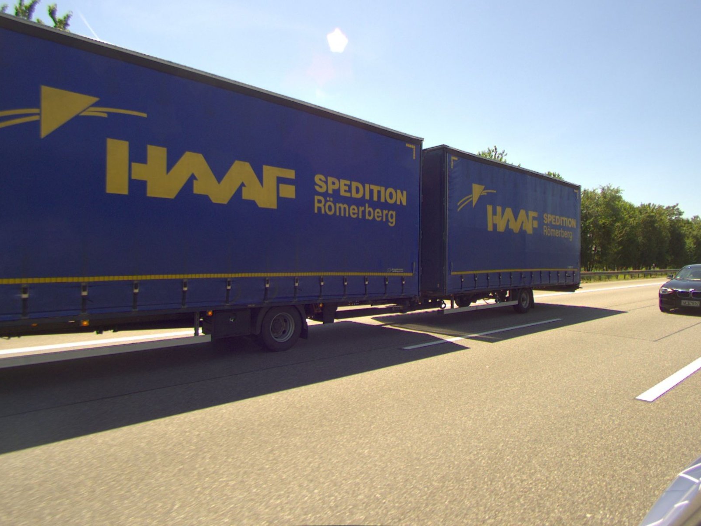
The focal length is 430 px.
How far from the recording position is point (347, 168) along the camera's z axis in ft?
25.6

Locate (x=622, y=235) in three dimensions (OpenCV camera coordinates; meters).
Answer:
(30.52, -2.99, 49.22)

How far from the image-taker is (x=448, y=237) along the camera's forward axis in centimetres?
997

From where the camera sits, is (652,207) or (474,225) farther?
(652,207)

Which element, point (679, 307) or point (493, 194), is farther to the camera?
point (679, 307)

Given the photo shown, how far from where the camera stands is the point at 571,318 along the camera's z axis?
11.1m

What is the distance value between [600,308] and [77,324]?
13413mm

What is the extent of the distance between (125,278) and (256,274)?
1803mm

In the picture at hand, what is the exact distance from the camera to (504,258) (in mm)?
11490

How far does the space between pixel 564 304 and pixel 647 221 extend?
168ft

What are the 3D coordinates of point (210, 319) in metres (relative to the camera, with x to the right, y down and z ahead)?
(-2.37, 0.91, 7.31)

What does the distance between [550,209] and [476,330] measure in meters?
6.12

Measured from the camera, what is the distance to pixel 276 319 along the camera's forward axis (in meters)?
7.15

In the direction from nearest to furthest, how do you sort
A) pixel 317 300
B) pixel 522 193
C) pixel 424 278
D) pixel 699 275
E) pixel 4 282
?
pixel 4 282
pixel 317 300
pixel 424 278
pixel 522 193
pixel 699 275

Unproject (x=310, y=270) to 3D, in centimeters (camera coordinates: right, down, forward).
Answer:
(-66, 12, 719)

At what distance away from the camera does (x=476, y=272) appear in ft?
34.7

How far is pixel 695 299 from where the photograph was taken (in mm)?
12490

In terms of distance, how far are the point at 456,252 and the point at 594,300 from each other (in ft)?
29.5

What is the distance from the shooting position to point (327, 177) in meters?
7.45

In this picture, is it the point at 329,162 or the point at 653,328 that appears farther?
the point at 653,328

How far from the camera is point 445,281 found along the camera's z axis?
10049 mm

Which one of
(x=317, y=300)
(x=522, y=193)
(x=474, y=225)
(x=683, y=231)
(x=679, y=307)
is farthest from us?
(x=683, y=231)

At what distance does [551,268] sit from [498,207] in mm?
3474
